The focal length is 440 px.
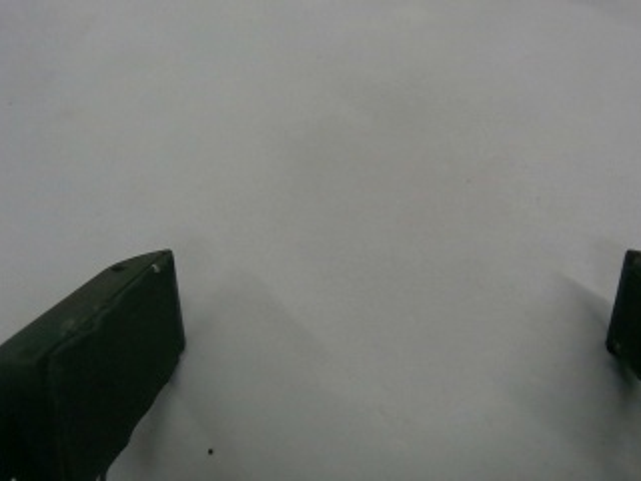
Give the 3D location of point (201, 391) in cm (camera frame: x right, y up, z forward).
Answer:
(-2.5, -3.2, 9.3)

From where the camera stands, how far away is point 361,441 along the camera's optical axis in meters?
0.086

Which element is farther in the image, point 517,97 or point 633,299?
point 517,97

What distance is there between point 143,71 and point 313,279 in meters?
0.086

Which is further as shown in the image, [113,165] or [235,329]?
[113,165]

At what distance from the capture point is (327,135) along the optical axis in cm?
12.0

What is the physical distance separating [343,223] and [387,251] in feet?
0.043

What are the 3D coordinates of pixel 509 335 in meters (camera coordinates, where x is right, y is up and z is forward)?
(0.042, -0.021, 0.092)

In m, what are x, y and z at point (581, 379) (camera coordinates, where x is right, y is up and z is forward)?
(0.055, -0.029, 0.087)

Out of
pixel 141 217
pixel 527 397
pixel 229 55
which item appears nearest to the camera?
pixel 527 397

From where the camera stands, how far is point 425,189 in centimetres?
11.0

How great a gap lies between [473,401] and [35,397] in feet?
0.245

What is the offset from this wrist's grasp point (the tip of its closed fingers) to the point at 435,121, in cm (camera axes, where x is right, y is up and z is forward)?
(1.4, 4.0, 0.8)

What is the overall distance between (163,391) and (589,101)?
0.133 m

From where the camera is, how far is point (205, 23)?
143mm

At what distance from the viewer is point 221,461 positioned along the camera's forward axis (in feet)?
0.285

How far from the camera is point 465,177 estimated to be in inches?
4.34

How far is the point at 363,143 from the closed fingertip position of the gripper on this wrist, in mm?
34

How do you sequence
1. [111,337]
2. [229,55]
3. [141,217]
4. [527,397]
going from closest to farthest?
[111,337] < [527,397] < [141,217] < [229,55]

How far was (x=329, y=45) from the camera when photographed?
0.135 metres

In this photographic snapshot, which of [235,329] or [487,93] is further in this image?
[487,93]

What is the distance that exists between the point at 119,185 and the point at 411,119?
0.263 feet

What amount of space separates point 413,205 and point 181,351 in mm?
64

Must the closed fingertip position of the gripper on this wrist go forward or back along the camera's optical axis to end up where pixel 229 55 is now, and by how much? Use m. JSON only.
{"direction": "forward", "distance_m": 0.025}

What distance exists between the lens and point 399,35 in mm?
134

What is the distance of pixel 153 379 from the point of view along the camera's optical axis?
77mm

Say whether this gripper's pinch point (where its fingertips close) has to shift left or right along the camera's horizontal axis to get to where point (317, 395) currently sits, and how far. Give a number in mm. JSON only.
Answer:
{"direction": "left", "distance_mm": 19}
